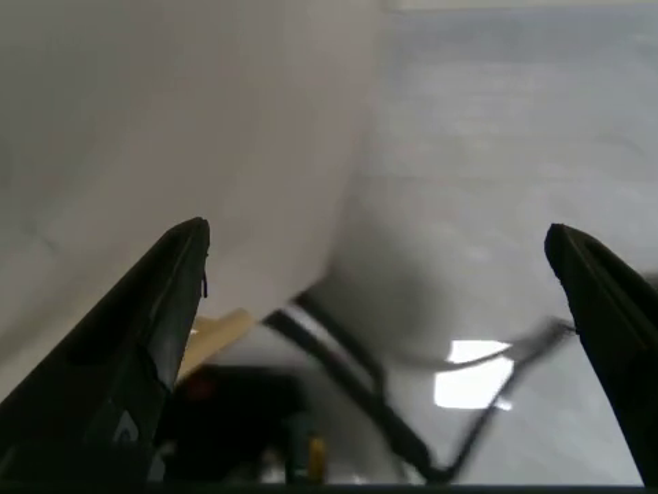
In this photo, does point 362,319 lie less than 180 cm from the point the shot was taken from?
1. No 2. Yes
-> 2
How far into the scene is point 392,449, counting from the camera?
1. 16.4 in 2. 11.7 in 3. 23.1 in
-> 3
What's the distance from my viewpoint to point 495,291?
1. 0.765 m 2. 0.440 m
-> 1
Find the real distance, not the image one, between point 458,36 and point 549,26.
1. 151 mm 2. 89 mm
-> 1
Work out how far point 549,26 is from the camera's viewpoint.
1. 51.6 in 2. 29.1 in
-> 2
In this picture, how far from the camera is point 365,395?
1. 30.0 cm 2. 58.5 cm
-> 2
